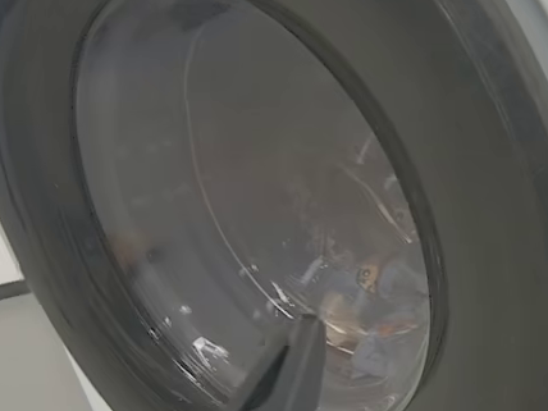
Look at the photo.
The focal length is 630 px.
Operator: what is distance of point (531, 106) to the camera
Use inches. Write numbers in words.
Robot: seven inches
Operator: what is distance of point (123, 147) to the camera
Use inches. Write numbers in words.
Robot: eighteen inches
Operator: what is distance of point (94, 117) to the camera
Use inches. Write numbers in words.
Robot: seventeen inches
Operator: what is distance of point (169, 393) to the camera
Use inches. Write numbers in words.
Robot: nineteen inches
